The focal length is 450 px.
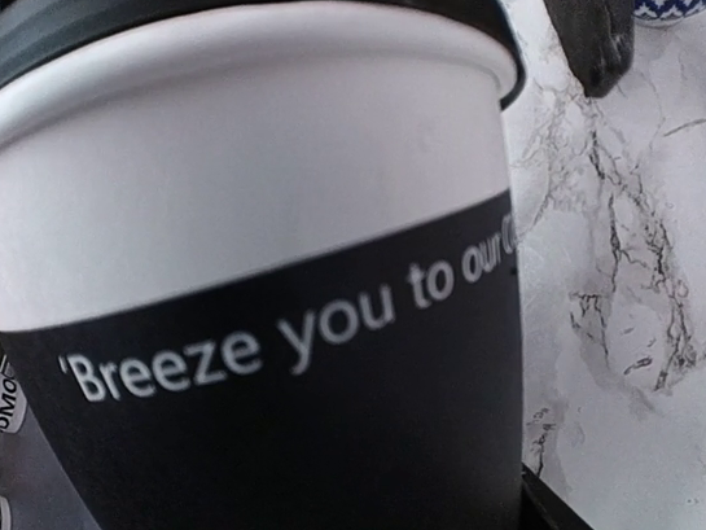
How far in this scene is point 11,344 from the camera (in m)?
0.048

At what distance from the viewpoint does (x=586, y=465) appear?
14.4 cm

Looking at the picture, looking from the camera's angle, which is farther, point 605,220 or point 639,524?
point 605,220

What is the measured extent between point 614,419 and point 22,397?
533 millimetres

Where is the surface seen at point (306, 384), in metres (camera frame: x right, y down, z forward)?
(-0.005, 0.012, 0.045)

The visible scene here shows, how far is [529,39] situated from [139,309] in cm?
29.0

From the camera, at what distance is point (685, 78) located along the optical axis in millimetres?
183

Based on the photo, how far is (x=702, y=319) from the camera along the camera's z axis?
142 millimetres

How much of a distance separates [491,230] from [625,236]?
0.155 m

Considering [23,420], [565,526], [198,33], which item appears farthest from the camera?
[23,420]

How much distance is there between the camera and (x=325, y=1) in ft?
0.129

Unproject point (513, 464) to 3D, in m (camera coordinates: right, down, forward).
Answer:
(0.028, 0.034, 0.068)

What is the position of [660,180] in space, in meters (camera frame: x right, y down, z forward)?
(0.144, -0.040, 0.174)

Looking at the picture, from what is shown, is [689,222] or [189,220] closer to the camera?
[189,220]

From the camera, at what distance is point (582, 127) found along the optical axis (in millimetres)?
206

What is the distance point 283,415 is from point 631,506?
0.519ft

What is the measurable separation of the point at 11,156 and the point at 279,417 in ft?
0.138

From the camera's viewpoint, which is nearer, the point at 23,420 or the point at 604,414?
the point at 604,414

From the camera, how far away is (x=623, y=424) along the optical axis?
14.4cm

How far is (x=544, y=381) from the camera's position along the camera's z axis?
6.59 inches

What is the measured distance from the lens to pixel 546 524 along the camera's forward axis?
6.6cm

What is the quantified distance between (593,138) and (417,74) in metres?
0.197

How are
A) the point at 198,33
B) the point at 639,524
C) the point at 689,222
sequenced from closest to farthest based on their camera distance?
the point at 198,33
the point at 639,524
the point at 689,222
